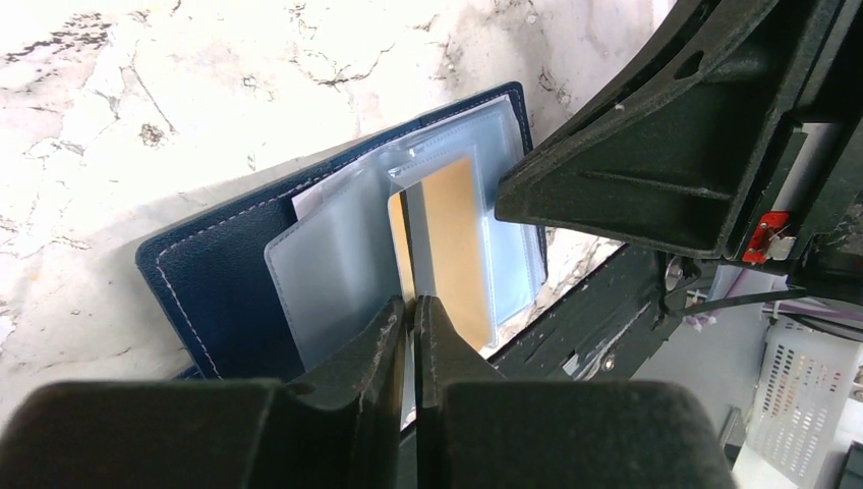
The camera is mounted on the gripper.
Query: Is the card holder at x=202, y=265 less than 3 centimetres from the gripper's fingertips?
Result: no
